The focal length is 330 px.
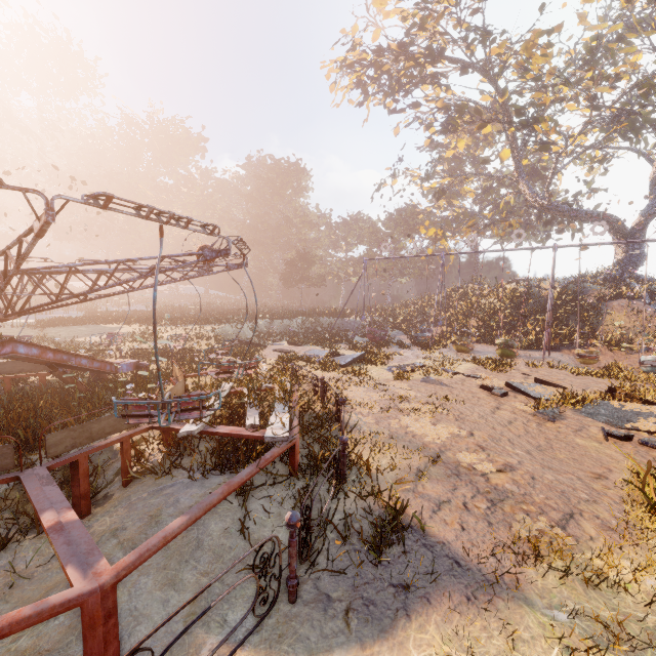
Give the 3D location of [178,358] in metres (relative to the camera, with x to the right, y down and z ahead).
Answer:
(-6.65, 1.35, 14.62)

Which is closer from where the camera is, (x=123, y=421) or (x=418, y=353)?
(x=123, y=421)

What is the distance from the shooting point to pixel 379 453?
6305mm

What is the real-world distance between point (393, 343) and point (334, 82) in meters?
21.5

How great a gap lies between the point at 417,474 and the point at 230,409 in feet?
16.0

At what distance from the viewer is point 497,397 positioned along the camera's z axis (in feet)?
36.3

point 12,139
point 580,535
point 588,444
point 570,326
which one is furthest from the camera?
point 12,139

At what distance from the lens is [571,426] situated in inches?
339

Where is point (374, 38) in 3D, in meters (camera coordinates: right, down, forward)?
(3.45, -21.42, 24.27)

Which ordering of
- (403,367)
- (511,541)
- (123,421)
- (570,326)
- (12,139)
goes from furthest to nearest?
(12,139)
(570,326)
(403,367)
(123,421)
(511,541)

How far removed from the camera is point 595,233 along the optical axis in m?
16.3

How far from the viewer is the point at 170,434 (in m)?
6.49

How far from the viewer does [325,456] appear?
6.00 meters

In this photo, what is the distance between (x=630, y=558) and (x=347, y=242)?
2705 inches

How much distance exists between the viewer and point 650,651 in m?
2.87

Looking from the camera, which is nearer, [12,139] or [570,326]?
[570,326]

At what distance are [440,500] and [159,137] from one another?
7433 centimetres

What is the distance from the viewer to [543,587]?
136 inches

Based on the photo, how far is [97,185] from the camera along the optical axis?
50469mm

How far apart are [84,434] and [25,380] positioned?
7.94 metres

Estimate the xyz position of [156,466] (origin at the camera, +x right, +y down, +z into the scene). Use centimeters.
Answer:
(-295, 238, 563)

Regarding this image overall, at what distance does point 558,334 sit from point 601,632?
76.1 feet

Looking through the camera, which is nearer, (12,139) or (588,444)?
(588,444)
